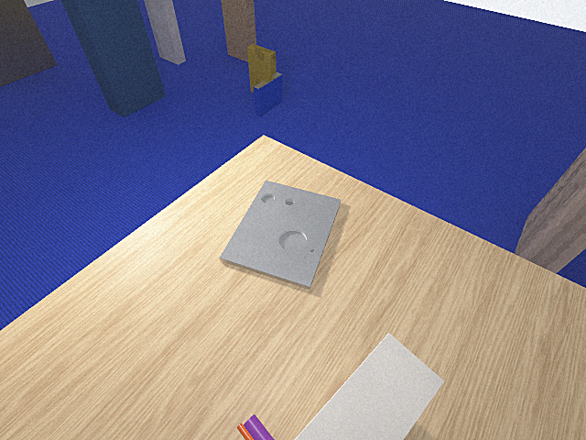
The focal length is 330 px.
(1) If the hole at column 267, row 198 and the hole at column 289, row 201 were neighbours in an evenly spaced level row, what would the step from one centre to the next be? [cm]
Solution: roughly 4.0 centimeters
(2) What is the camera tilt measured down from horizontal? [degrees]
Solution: roughly 50°
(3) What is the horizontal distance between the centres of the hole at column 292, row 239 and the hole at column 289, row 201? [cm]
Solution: roughly 8.3 centimeters
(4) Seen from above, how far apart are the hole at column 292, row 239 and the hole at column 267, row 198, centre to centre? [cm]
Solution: roughly 10.1 centimeters
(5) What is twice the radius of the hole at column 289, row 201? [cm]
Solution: roughly 1.6 centimeters
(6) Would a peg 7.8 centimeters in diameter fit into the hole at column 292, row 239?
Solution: nope
